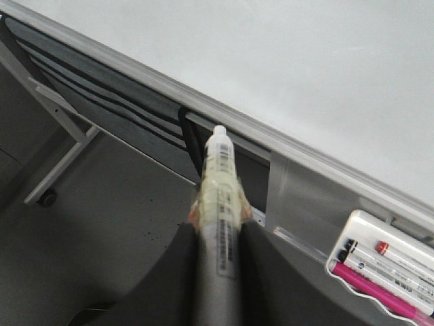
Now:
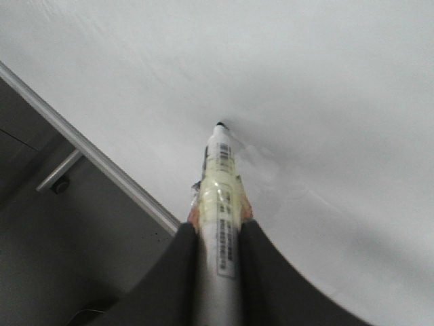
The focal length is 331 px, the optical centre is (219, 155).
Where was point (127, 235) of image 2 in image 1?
[120, 237]
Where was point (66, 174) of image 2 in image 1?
[54, 186]
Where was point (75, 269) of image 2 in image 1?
[68, 278]
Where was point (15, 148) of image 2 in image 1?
[2, 159]
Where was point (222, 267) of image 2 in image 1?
moved
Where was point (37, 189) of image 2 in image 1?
[25, 201]
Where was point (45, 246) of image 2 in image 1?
[35, 259]
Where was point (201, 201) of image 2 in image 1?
moved
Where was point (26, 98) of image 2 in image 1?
[39, 24]
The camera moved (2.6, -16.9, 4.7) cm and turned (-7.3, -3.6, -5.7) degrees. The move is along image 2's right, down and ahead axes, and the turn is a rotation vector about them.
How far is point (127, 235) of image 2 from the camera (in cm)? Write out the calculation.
Same point in image 1: (120, 237)
Lens distortion: small
With the camera's turn undone = (120, 237) rotated by (7.3, 3.6, 5.7) degrees = (139, 184)
Parallax in y = 184 − 235 = -51 px
Pixels from centre = 184 − 155 = 29 px
Depth = (focal length × move down − pixels from centre × move ahead) ÷ parallax = (331 × (-16.9) − 29 × 4.7) ÷ (-51) = (-5593.9 − 136.3) ÷ (-51) = -5730.2 ÷ (-51) = 112.4 cm
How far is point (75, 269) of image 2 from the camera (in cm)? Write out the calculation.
Same point in image 1: (68, 278)
Lens distortion: small
With the camera's turn undone = (68, 278) rotated by (7.3, 3.6, 5.7) degrees = (88, 216)
Parallax in y = 216 − 269 = -53 px
Pixels from centre = 216 − 155 = 61 px
Depth = (focal length × move down − pixels from centre × move ahead) ÷ parallax = (331 × (-16.9) − 61 × 4.7) ÷ (-53) = (-5593.9 − 286.7) ÷ (-53) = -5880.6 ÷ (-53) = 111.0 cm
